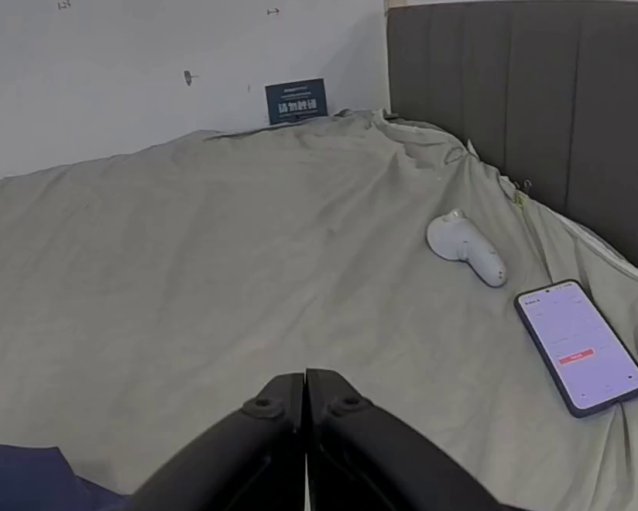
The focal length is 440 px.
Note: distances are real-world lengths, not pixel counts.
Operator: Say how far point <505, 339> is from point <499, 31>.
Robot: 18.3 inches
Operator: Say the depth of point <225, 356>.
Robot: 17.3 inches
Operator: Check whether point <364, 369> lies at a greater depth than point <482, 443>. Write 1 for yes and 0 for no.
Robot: 1
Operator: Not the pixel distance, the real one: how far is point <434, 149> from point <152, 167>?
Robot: 25.7 inches
